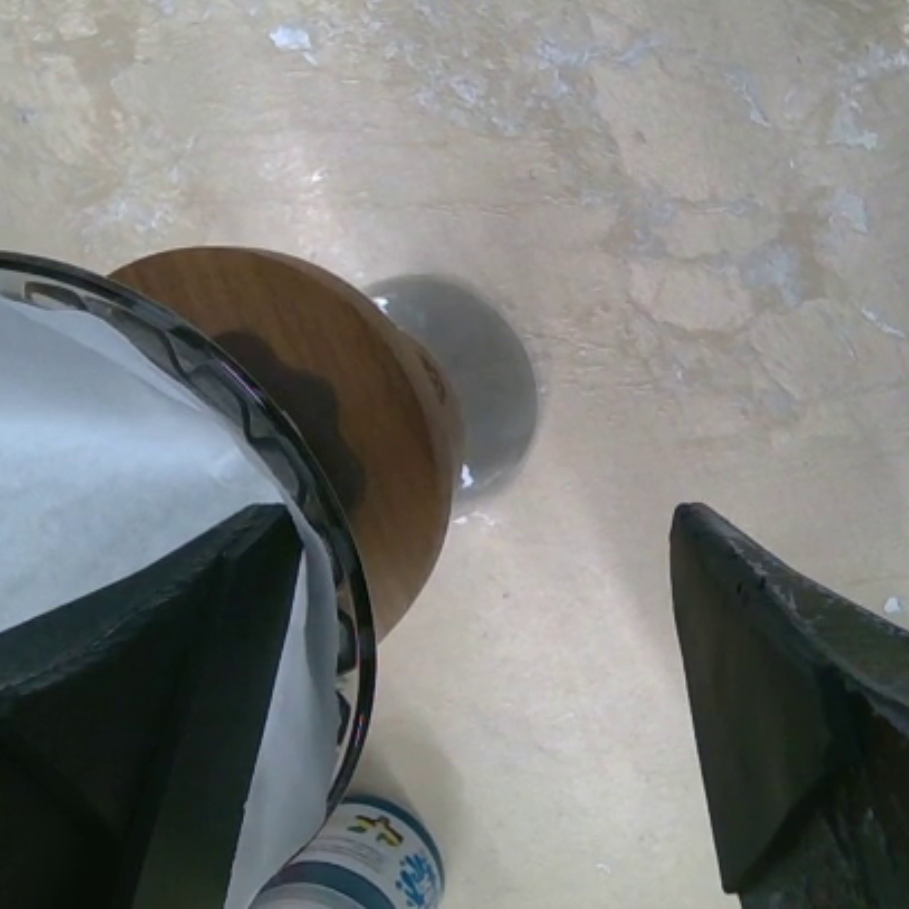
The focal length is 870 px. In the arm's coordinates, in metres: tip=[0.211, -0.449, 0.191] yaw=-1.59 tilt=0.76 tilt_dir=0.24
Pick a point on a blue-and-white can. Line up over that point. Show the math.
Blue-and-white can: at (371, 858)
Going straight down, the gripper lands at: (609, 403)
Error right in the picture ≈ -0.083 m
Error up in the picture ≈ -0.172 m
Picture right, in the arm's axes = (cos(yaw), sin(yaw)) = (cos(-1.59), sin(-1.59)) = (-0.019, -1.000)
Picture up, in the arm's axes = (-sin(yaw), cos(yaw)) = (1.000, -0.019)
Move = error right × picture right + error up × picture up = -0.083 × (-0.019, -1.000) + (-0.172) × (1.000, -0.019) = (-0.170, 0.086) m
New position = tip + move = (0.211, -0.449) + (-0.170, 0.086) = (0.041, -0.363) m
Length of the move = √((-0.170)² + 0.086²) = 0.191 m
Lined up before the move (within 0.02 m)? 0.191 ≥ 0.02, so no
